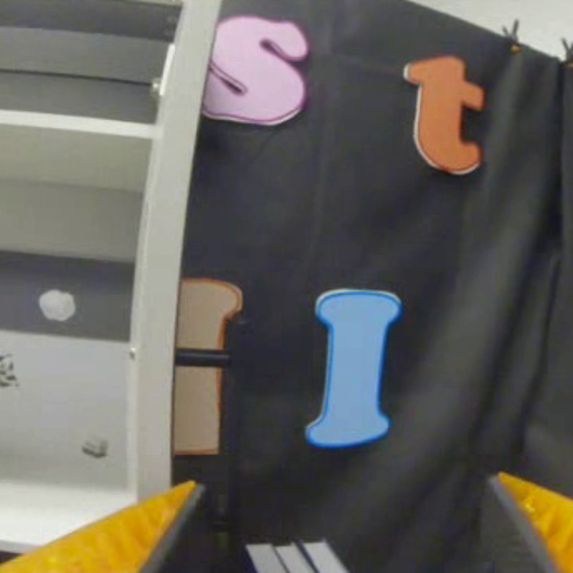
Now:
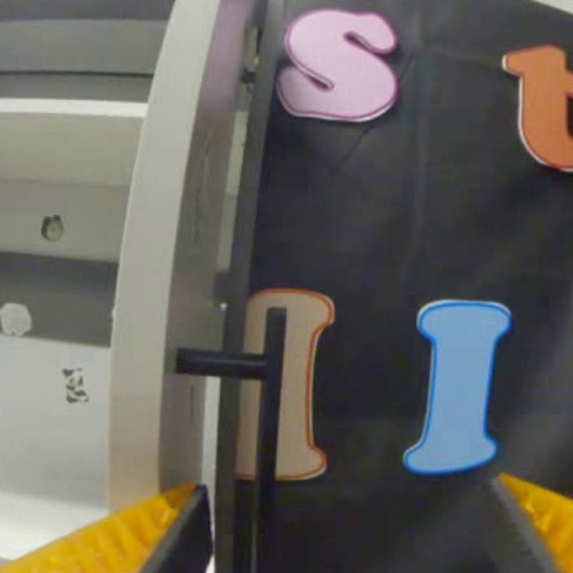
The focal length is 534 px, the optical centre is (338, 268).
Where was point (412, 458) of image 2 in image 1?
[313, 433]
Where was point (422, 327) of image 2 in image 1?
[320, 313]
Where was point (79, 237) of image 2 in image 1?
[7, 230]
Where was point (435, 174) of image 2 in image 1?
[335, 174]
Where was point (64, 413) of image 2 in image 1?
out of view
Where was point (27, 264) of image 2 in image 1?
out of view
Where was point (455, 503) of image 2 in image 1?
[354, 474]
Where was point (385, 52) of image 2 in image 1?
[297, 59]
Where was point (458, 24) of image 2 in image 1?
[366, 33]
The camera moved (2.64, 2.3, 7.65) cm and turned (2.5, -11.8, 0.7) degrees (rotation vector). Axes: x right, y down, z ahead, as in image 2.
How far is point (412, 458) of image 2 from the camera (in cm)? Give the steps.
In image 1: (313, 433)
Lens distortion: too large to triangulate
Depth ≈ 78.7 cm
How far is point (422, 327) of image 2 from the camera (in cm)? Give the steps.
In image 1: (320, 313)
Lens distortion: too large to triangulate
Depth ≈ 79.0 cm
